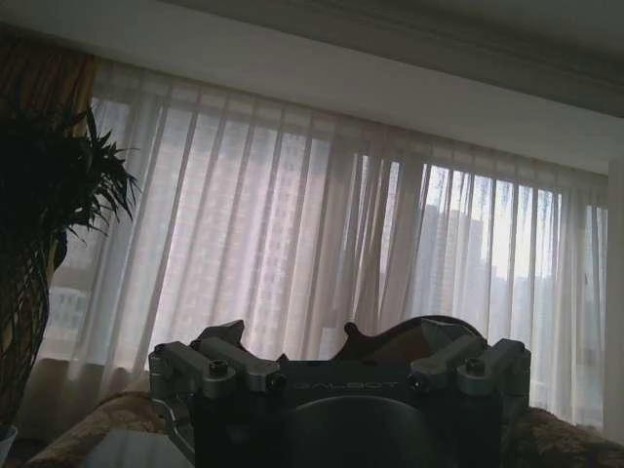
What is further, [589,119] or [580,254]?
[580,254]

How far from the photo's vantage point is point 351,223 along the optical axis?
2.596 metres

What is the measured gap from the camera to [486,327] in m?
2.645

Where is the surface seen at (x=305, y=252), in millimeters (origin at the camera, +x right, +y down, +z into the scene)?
(-54, 92, 2517)

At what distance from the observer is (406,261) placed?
2.648 metres

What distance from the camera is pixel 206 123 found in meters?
2.519

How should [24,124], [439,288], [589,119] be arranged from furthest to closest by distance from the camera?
[439,288] > [589,119] > [24,124]

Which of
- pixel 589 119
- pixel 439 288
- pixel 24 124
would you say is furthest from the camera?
pixel 439 288

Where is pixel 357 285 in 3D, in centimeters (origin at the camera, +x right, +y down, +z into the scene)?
(28.7, 31.3, 254.4)

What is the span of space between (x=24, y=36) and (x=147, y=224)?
1259 millimetres

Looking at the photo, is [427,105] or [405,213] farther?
[405,213]

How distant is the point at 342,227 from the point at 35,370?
1999mm

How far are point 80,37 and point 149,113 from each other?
1.742 ft

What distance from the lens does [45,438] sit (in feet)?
6.971

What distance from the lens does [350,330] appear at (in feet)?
6.302

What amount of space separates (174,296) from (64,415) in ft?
2.895

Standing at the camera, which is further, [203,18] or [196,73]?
[196,73]

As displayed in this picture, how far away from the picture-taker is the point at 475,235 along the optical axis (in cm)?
276.4

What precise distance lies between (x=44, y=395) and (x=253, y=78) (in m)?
2.178

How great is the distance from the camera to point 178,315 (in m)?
2.331

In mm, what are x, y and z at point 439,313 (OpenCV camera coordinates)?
(860, 519, 2633)

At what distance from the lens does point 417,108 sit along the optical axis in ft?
7.431

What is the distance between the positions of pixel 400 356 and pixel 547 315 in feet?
5.184
